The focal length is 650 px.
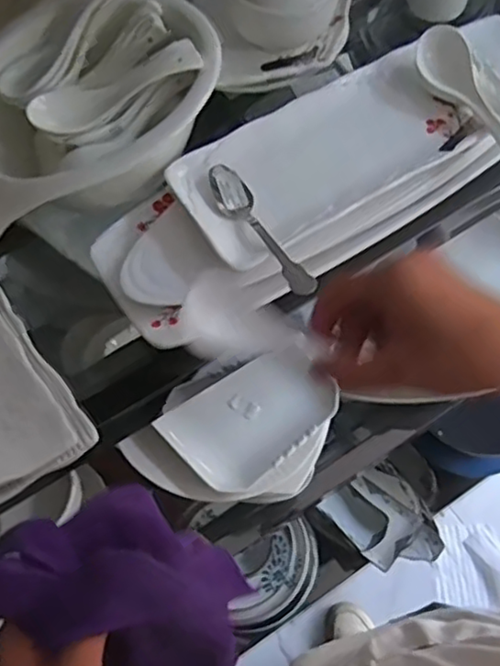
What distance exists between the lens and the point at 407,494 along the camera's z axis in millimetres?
1259

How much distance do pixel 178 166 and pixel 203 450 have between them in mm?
298

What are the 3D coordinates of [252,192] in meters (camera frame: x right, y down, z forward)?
(0.003, -0.112, 0.548)

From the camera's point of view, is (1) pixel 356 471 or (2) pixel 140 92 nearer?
(2) pixel 140 92

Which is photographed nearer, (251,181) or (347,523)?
(251,181)

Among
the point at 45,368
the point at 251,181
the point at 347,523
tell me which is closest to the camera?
the point at 45,368

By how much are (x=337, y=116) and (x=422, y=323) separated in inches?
12.41

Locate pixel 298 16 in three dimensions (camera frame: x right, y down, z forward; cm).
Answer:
(4.3, -26.7, 59.5)

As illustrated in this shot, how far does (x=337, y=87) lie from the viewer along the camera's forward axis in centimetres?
60.1

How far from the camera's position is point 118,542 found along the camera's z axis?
1.152ft

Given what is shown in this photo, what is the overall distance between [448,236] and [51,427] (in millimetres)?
592

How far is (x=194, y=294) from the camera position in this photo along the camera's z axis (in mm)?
359

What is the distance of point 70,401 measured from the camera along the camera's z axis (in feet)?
1.605

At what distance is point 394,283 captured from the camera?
0.338 m

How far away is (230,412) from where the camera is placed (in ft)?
2.405

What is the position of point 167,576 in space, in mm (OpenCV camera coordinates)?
(-43, 127, 328)

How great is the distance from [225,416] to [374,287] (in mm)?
415

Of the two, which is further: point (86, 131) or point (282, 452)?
point (282, 452)

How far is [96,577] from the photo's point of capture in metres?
0.306

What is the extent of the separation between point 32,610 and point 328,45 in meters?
0.551

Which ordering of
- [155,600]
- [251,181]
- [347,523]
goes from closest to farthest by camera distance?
[155,600], [251,181], [347,523]

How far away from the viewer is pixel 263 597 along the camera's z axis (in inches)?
41.21

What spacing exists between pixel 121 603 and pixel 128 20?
469 millimetres
